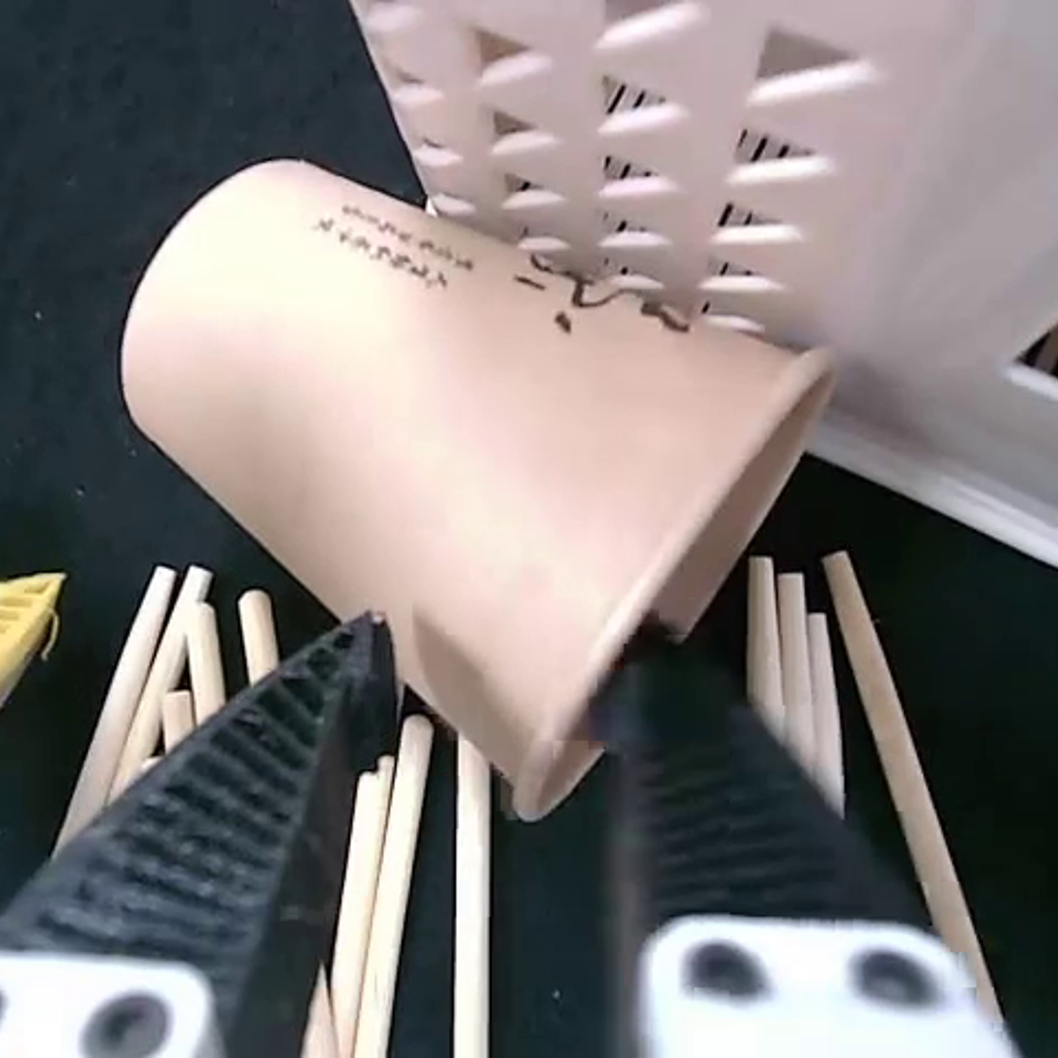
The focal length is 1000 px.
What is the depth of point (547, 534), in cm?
11.8
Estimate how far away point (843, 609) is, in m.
0.170
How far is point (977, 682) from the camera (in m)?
0.168
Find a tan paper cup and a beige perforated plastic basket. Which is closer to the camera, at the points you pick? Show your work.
Tan paper cup: pixel (441, 441), depth: about 12.6 cm
Beige perforated plastic basket: pixel (880, 199), depth: about 10.6 cm
Compare the depths: 10.6 < 12.6
Answer: beige perforated plastic basket
